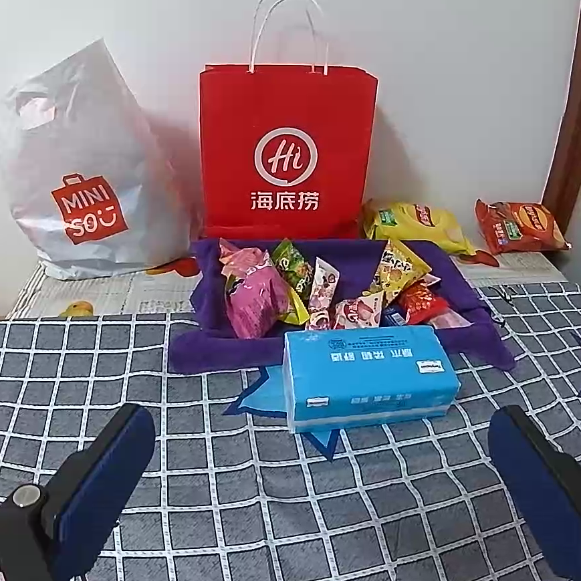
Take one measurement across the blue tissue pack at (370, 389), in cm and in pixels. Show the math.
Physical span: about 9.3 cm
Edge pixels: (367, 328), (373, 424)
Span in the image = sqrt((373 - 367)^2 + (424 - 328)^2) = 96 px
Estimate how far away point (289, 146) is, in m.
0.52
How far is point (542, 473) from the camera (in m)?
0.08
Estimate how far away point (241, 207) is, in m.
0.56
